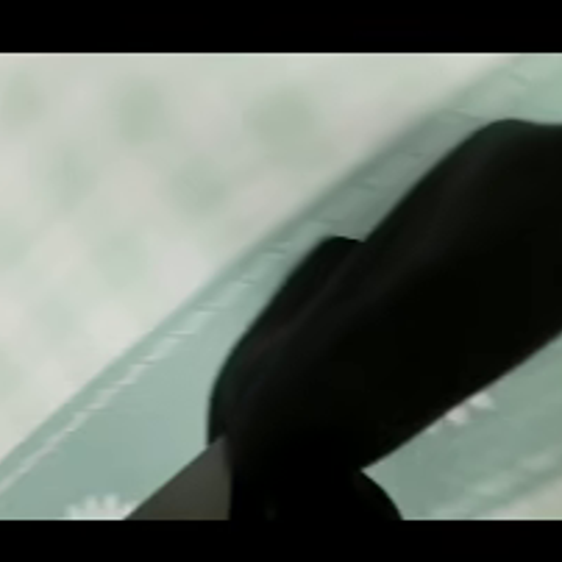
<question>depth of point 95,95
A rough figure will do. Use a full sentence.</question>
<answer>The estimated depth of point 95,95 from the camera is 0.50 metres.</answer>
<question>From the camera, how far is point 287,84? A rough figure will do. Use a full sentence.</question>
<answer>From where the picture was taken, point 287,84 is about 0.46 metres away.</answer>
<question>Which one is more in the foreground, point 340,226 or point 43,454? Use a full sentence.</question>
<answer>From the camera's viewpoint, the closer of point 340,226 and point 43,454 is point 340,226.</answer>
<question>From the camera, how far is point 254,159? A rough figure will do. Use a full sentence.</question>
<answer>As far as I can tell, point 254,159 is 0.48 metres from the camera.</answer>
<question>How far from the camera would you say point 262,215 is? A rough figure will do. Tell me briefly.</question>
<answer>The camera's distance to point 262,215 comes out to 0.48 metres.</answer>
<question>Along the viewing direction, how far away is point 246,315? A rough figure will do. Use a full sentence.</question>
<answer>Seen from the camera, point 246,315 lies at a depth of 0.49 metres.</answer>
